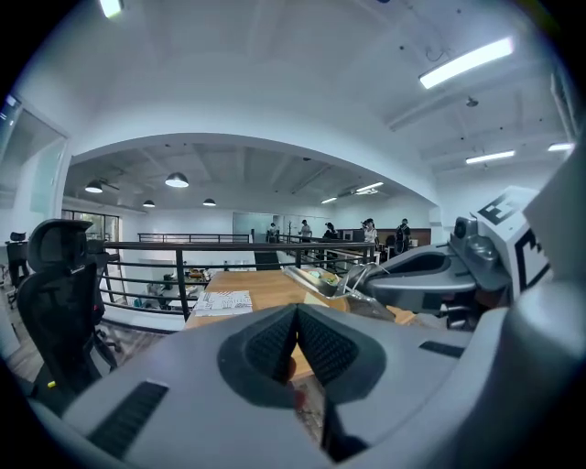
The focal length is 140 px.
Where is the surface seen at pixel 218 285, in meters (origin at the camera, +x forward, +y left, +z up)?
(0.805, 0.477, -0.325)

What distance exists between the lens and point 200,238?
5.508 metres

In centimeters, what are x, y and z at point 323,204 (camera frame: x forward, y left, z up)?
(617.0, -145.5, 141.1)

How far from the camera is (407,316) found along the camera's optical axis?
0.476 m

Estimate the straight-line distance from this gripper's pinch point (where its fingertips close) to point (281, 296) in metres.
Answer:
0.682

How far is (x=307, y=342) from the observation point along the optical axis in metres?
0.086

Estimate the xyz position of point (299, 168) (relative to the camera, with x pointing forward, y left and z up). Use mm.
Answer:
(4499, -272, 2337)

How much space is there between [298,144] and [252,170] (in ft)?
12.372

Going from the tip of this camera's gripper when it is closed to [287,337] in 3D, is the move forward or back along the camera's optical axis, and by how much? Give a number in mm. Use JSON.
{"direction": "back", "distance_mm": 24}

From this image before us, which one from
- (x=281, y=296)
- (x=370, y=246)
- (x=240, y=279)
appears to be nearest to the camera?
(x=281, y=296)

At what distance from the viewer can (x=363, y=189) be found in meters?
4.658

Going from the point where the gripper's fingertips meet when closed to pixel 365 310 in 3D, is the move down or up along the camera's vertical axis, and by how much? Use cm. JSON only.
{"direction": "down", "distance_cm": 2.1}

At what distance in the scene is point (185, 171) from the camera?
13.154 feet

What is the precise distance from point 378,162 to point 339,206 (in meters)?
4.269

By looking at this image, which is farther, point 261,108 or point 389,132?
point 389,132

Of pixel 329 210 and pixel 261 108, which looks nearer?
pixel 261 108

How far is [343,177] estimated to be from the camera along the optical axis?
4807 millimetres

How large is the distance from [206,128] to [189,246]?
4.079 feet

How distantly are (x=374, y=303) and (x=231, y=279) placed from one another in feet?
3.271

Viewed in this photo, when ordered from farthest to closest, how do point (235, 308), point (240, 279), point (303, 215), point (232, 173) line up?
point (303, 215), point (232, 173), point (240, 279), point (235, 308)

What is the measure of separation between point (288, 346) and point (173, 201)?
698.4cm

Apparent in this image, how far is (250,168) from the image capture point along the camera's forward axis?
4461mm

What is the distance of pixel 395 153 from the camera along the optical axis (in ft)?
7.038

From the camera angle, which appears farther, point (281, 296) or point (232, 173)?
point (232, 173)

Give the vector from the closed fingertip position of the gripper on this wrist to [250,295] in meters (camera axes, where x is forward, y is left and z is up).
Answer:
(0.599, 0.237, -0.279)

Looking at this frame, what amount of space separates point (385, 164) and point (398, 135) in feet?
4.039

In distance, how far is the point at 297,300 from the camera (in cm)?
67.4
